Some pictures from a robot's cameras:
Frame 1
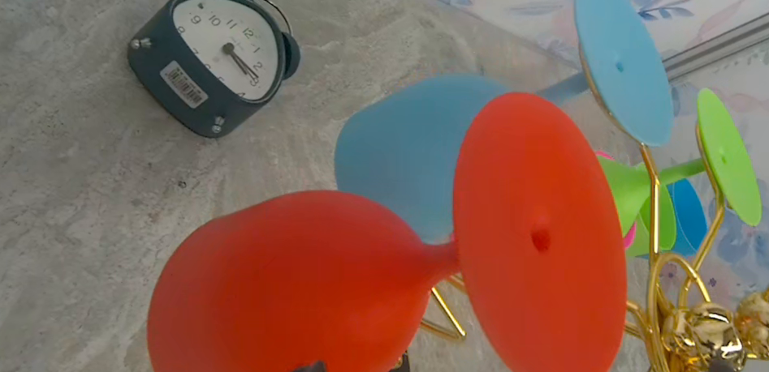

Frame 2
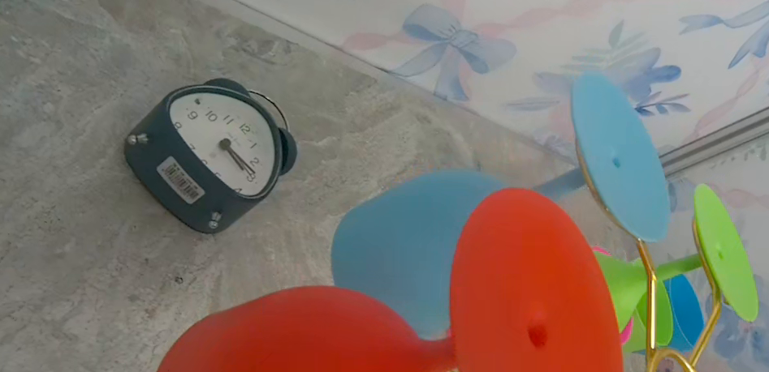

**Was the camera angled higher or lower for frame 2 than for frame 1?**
higher

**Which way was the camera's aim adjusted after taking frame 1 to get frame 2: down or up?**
up

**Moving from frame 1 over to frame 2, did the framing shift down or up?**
up

